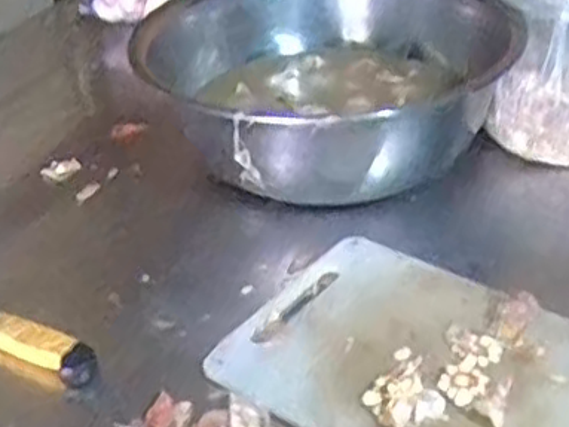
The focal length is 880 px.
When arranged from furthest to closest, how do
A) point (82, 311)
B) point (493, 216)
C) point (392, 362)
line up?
point (493, 216), point (82, 311), point (392, 362)

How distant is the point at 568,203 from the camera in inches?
37.31

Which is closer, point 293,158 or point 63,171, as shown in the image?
point 293,158

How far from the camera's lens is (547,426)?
2.266 ft

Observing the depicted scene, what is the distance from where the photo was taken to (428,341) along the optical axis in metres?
0.776

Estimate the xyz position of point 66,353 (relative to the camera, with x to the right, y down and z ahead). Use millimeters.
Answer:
(-196, 125, 795)

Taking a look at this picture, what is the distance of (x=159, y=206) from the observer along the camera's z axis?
0.982 m

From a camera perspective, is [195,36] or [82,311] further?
[195,36]

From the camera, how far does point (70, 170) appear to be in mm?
1055

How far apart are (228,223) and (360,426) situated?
1.105 feet

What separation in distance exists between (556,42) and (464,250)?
265mm

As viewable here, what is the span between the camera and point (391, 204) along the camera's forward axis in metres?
0.950

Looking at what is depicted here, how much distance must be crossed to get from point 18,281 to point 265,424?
0.329 metres

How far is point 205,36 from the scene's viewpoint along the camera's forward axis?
1.049 meters

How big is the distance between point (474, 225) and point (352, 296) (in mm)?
192

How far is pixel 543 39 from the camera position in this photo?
3.248 ft

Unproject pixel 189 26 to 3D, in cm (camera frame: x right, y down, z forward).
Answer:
(-11.2, -22.1, 103.5)

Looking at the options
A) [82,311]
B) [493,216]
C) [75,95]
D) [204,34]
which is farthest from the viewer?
[75,95]

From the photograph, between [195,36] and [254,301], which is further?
[195,36]

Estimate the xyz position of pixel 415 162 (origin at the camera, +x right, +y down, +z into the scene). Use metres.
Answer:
(0.139, -0.054, 0.924)

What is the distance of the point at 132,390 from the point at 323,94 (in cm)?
48.0

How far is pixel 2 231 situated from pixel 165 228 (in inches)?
6.89

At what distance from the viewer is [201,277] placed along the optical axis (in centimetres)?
93.1
